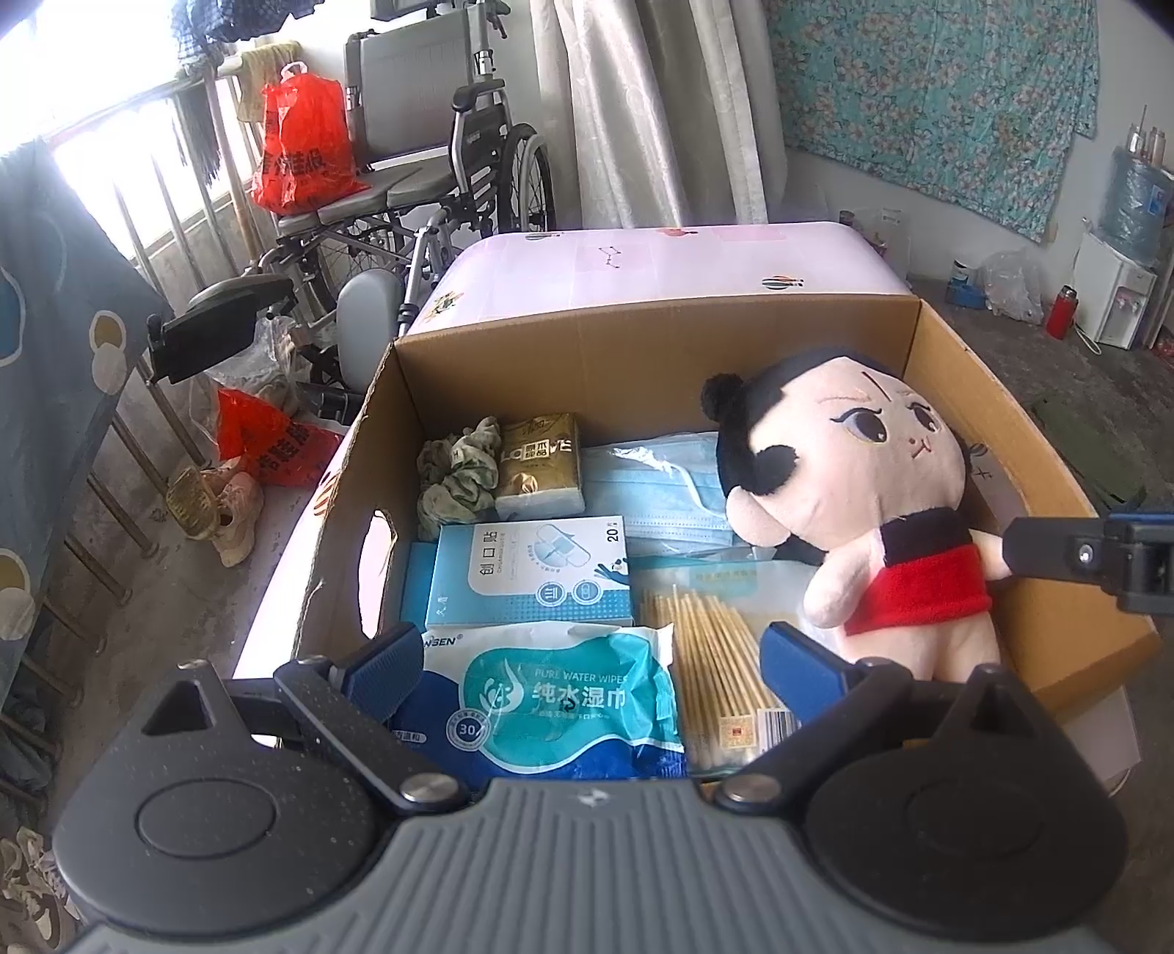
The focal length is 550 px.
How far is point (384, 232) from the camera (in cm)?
131.8
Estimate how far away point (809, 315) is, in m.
0.352
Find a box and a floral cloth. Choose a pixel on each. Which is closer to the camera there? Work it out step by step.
Box: at (527, 571), depth ~ 30.5 cm
Floral cloth: at (963, 104), depth ~ 111.3 cm
Compare the depths: 30.5 < 111.3
Closer to the camera: box
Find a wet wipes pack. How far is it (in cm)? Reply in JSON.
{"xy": [552, 700], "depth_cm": 24.4}
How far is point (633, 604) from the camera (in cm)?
30.8
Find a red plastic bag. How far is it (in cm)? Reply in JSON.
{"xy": [283, 452], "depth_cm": 113.8}
